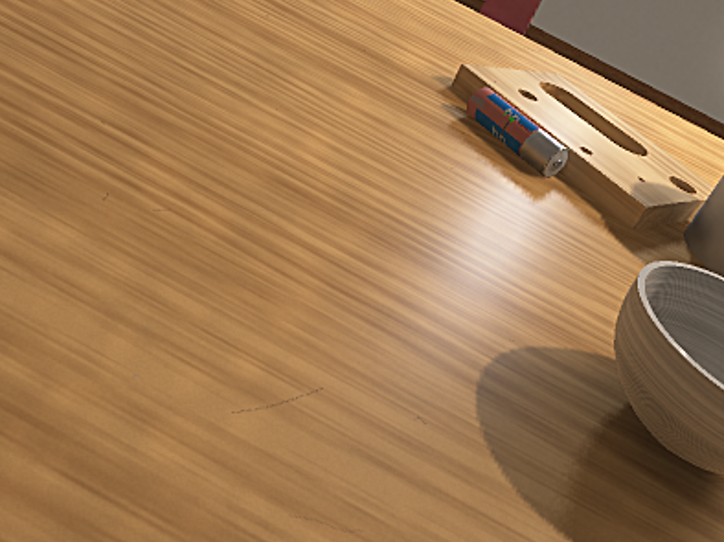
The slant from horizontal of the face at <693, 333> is 62 deg.
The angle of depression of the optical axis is 33 deg.
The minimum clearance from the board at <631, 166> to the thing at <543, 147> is 0.8cm.
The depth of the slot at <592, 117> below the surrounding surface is 1.0cm.
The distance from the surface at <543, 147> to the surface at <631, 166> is 7.3cm.
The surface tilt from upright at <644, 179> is 90 deg.
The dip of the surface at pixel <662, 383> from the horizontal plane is 80 deg.
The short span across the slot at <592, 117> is 3.5cm.
